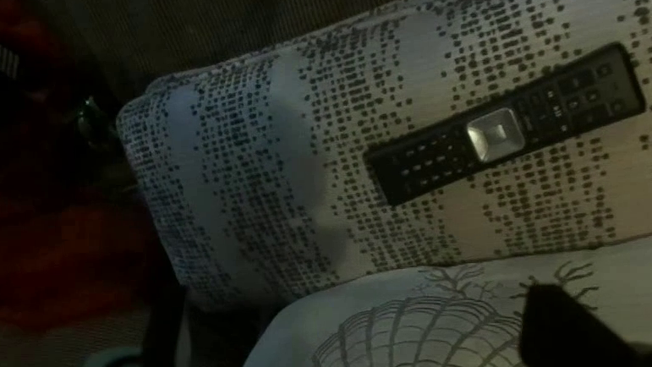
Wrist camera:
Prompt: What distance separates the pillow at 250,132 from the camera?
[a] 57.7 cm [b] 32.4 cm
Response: [a]

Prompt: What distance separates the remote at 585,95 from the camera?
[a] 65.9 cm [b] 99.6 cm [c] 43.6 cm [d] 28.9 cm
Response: [c]

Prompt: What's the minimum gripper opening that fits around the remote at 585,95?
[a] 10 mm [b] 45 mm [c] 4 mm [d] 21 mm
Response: [b]

